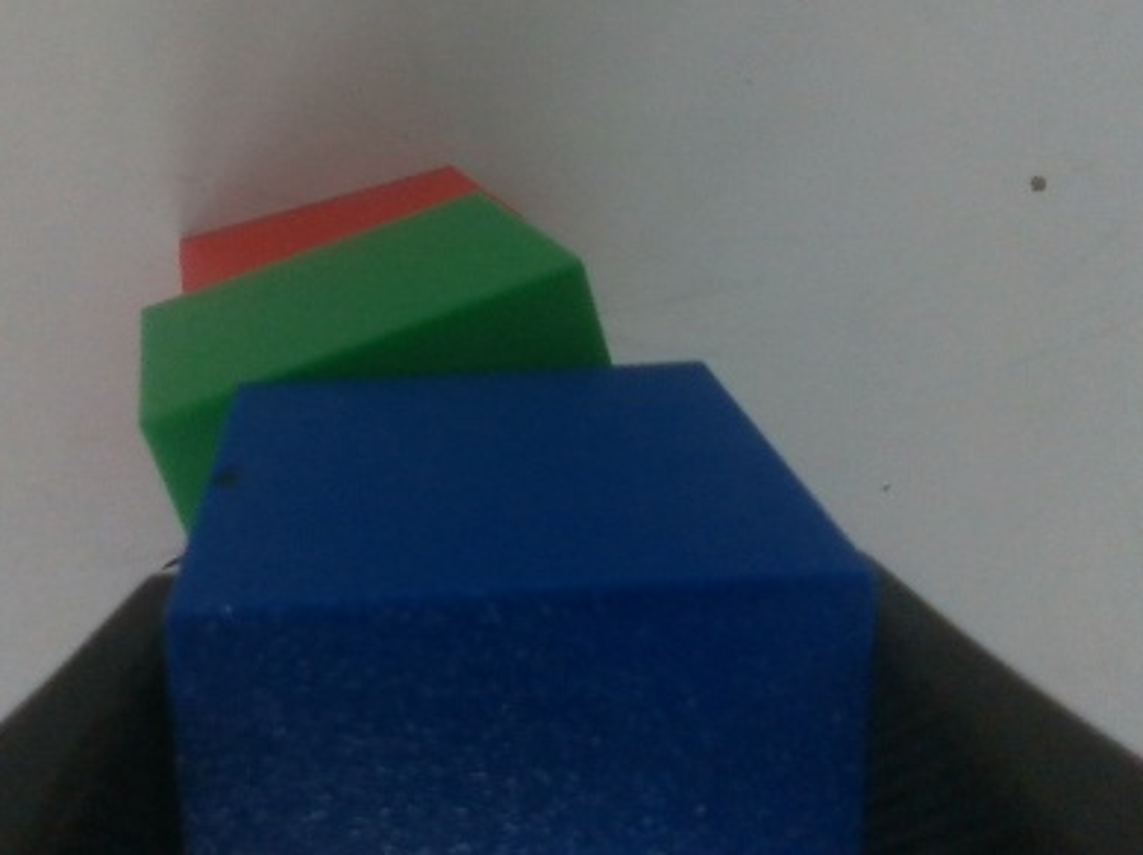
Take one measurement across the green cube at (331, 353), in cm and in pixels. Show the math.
Actual size ≈ 5.2 cm
Edges: (142, 428), (574, 258)
Size in pixels = √((574 − 142)² + (428 − 258)²) = 464 px
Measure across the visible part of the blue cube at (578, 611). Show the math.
Actual size ≈ 5.3 cm
Edges: (168, 611), (871, 611)
Size in pixels = 871 − 168 = 703 px
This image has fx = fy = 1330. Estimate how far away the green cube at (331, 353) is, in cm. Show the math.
Depth = focal length × actual size / size in pixels = 1330 × 5.2 / 464 = 14.9 cm
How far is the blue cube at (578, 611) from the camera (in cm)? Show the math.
Depth = focal length × actual size / size in pixels = 1330 × 5.3 / 703 = 10.0 cm
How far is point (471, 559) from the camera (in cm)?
10.5
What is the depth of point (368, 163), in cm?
23.4
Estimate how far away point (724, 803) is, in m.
0.106
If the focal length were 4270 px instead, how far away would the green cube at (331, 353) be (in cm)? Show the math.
Depth = focal length × actual size / size in pixels = 4270 × 5.2 / 464 = 47.9 cm
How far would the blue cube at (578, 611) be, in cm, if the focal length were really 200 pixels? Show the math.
Depth = focal length × actual size / size in pixels = 200 × 5.3 / 703 = 1.5 cm
